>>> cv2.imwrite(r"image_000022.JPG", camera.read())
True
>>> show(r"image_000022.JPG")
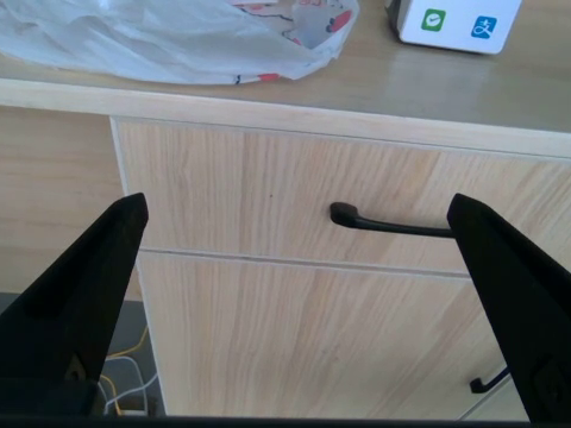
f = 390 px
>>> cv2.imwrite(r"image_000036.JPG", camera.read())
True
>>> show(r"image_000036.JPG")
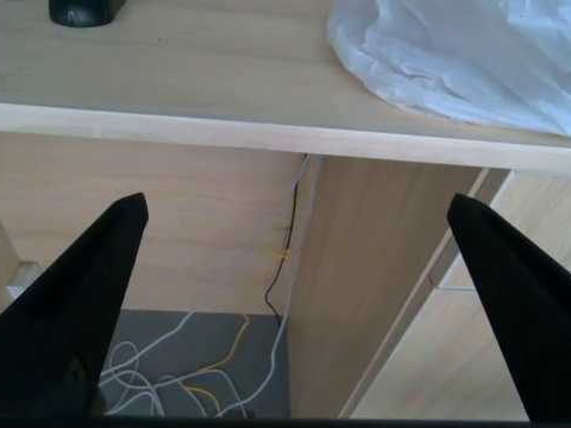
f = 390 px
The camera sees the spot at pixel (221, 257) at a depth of 99 centimetres.
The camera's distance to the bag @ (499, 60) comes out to 24 centimetres.
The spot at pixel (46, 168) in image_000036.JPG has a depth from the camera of 78 centimetres.
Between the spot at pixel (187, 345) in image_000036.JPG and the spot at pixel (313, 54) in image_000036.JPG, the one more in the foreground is the spot at pixel (313, 54) in image_000036.JPG.
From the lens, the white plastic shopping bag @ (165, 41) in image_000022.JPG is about 22 centimetres away.
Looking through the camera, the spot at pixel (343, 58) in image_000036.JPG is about 29 centimetres away.
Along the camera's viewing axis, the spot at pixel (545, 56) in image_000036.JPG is 23 centimetres out.
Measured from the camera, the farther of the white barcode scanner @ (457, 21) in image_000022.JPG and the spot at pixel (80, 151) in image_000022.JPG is the spot at pixel (80, 151) in image_000022.JPG.
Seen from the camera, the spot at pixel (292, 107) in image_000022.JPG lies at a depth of 26 centimetres.
